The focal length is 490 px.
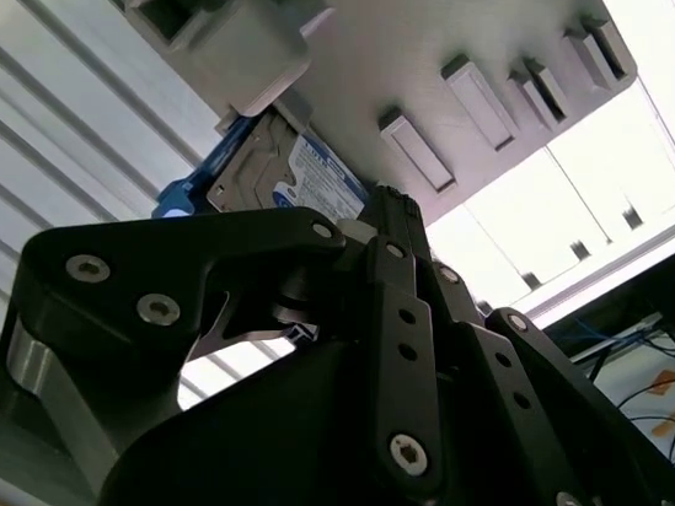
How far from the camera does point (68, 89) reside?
0.982ft

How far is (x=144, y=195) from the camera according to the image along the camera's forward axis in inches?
13.11

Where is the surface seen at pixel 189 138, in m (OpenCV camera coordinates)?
(-0.093, -0.073, 0.311)

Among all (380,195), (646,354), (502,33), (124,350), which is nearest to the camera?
(124,350)

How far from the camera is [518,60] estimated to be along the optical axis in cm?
26.9

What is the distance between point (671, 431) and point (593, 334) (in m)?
0.392

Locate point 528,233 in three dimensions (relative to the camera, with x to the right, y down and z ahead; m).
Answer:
(0.133, -0.013, 0.333)

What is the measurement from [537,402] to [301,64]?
0.116m

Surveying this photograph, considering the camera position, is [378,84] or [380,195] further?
[378,84]

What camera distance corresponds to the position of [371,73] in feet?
0.910

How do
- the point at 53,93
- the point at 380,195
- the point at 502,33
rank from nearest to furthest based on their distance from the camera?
the point at 380,195 → the point at 502,33 → the point at 53,93

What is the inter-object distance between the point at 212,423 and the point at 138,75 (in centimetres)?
28.0

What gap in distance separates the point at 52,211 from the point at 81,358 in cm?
31.5

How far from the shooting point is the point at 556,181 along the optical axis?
1.026 feet

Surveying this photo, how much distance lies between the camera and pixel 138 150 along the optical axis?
317 mm

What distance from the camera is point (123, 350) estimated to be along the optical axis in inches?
2.84

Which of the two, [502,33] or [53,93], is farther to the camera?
[53,93]

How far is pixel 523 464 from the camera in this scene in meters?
0.069

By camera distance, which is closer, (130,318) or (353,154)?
(130,318)

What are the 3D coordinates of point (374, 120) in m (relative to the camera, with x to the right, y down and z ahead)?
(0.022, -0.079, 0.291)

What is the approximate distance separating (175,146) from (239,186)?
157mm

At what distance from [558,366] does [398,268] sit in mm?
42

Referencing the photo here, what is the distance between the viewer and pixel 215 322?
0.108 meters
